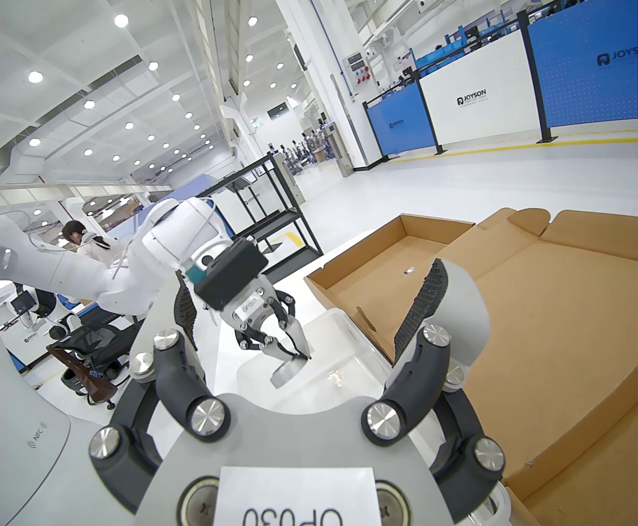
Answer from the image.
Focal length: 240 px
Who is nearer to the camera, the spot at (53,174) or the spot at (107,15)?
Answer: the spot at (107,15)
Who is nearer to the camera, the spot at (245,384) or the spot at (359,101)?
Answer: the spot at (245,384)
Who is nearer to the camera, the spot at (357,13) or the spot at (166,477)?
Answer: the spot at (166,477)
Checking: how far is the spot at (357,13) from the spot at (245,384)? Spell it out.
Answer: six hundred seventy-four centimetres
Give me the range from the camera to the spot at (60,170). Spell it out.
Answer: four hundred forty-three centimetres
